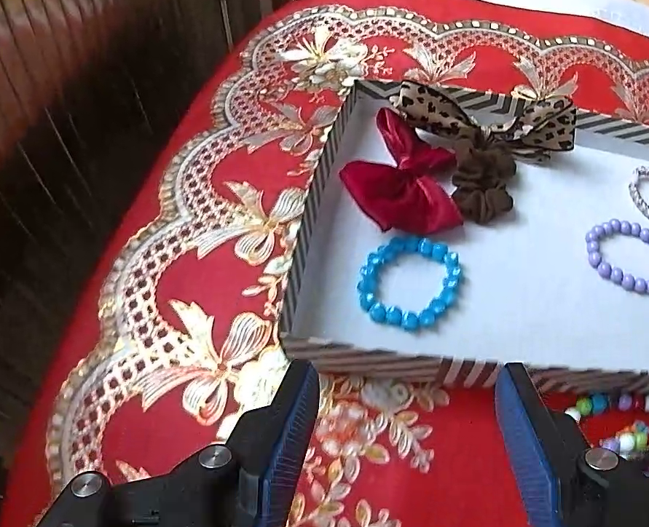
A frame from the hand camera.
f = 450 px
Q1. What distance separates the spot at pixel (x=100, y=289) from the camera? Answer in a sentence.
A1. The distance from the camera to the spot at pixel (x=100, y=289) is 280 mm.

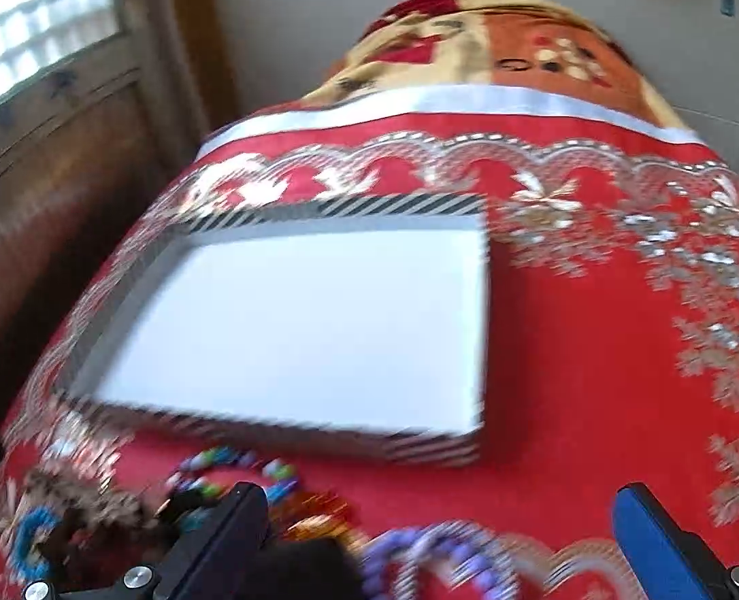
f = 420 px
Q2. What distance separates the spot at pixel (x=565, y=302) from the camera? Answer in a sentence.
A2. The distance from the camera to the spot at pixel (x=565, y=302) is 280 mm.

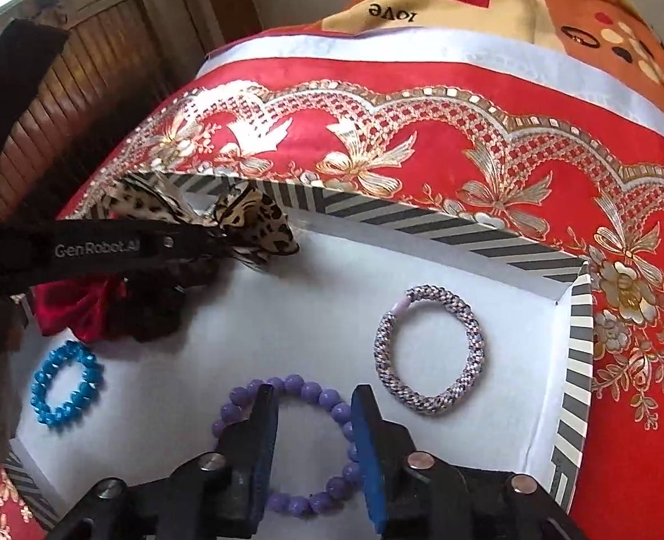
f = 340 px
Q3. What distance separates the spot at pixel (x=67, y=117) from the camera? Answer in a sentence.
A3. The distance from the camera to the spot at pixel (x=67, y=117) is 367 mm.

